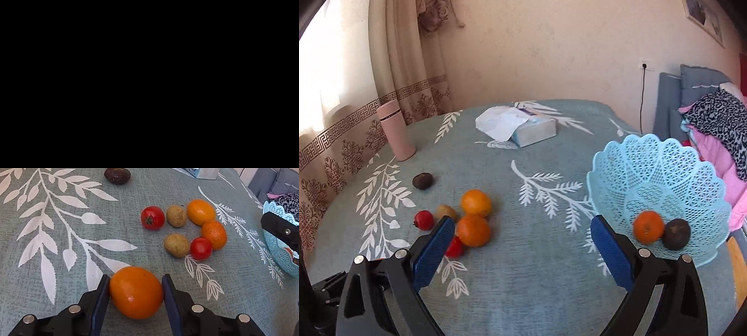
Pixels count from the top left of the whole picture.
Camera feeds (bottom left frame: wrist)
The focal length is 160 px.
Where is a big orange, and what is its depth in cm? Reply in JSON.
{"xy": [136, 291], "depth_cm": 10.1}
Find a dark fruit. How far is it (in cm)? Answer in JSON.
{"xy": [117, 175], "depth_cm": 22.4}
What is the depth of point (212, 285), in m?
0.162
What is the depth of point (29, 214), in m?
0.157
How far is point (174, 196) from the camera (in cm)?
26.0
